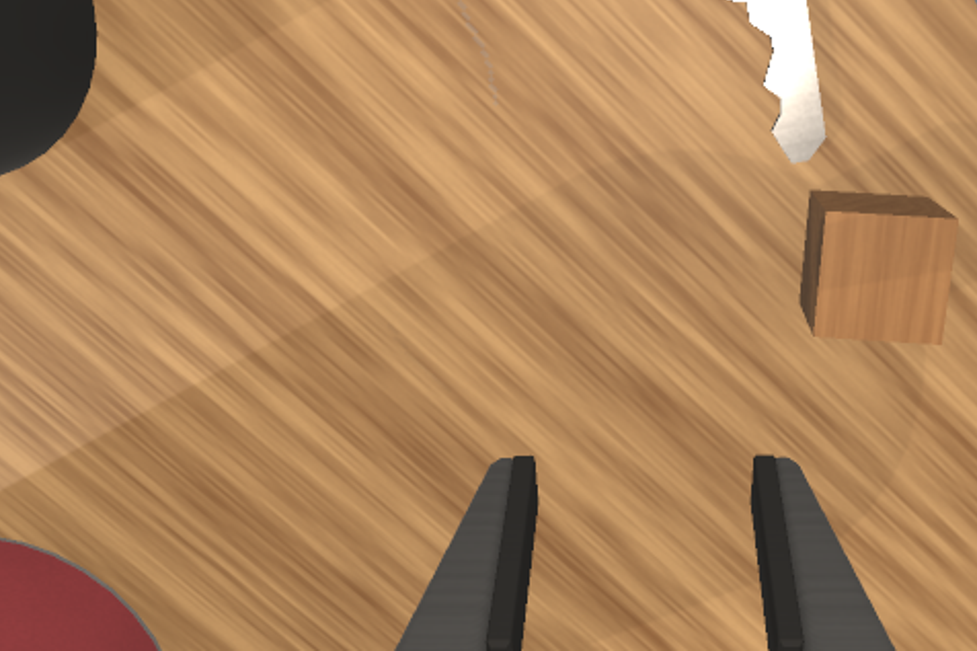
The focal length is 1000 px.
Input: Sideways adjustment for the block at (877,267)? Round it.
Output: Right by 3 centimetres.
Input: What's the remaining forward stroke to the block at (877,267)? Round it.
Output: 3 centimetres.
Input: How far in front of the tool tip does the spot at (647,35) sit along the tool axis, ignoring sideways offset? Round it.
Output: 6 centimetres.
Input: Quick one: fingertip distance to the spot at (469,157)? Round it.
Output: 7 centimetres.
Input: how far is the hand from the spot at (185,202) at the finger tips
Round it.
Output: 9 centimetres.
